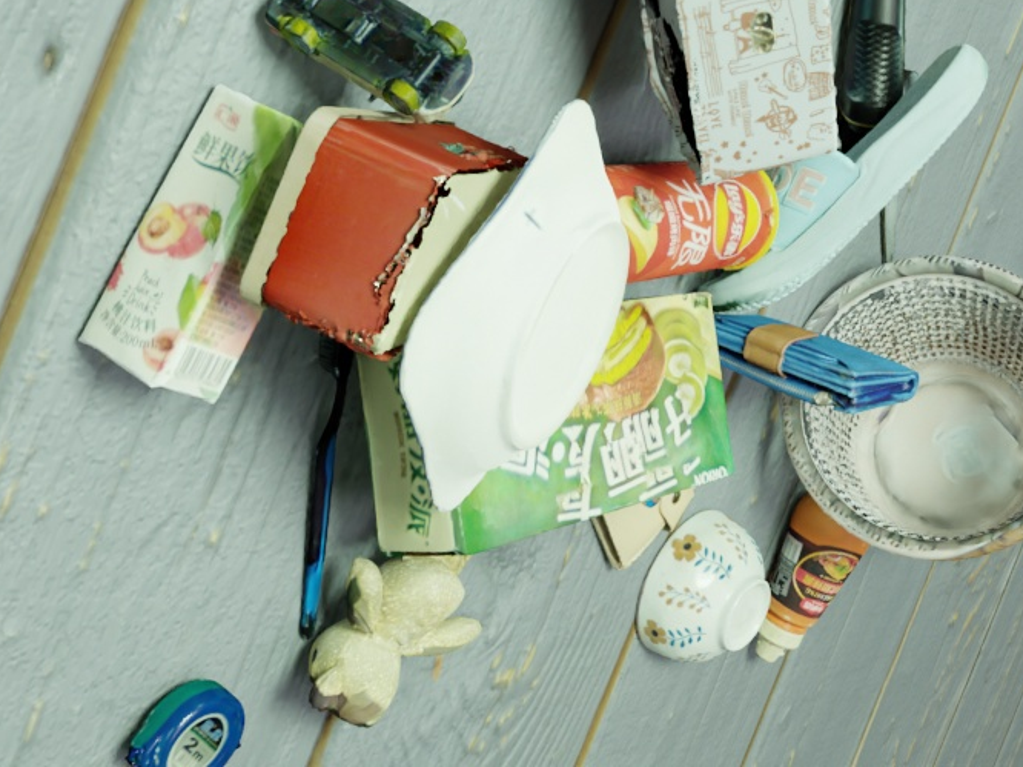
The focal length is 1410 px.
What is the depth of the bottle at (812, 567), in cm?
115.4
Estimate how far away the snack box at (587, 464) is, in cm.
77.7
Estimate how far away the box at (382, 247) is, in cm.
61.4
